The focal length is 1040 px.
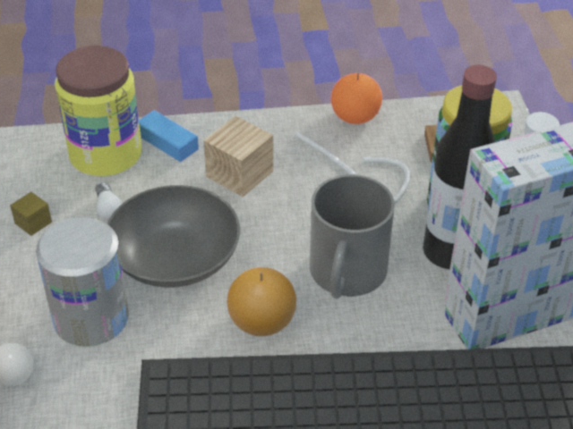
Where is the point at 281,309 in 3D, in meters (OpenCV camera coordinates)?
(-0.005, 0.090, 0.984)

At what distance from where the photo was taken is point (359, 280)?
1041mm

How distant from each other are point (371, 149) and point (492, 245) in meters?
0.345

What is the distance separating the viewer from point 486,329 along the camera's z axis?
0.988 metres

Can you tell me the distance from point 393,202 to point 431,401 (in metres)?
0.199

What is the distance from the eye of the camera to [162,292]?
3.478ft

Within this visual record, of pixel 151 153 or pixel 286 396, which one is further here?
pixel 151 153

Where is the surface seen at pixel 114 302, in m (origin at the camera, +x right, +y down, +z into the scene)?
(-0.162, 0.083, 0.984)

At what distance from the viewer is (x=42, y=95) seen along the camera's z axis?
7.472ft

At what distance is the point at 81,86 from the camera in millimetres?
1093

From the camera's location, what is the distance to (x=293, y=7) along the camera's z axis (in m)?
2.526

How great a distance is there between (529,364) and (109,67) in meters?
0.532

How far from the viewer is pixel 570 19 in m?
2.500

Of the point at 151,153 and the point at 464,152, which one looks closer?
the point at 464,152

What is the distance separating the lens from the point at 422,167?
1.197 meters

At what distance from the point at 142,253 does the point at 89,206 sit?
0.323ft
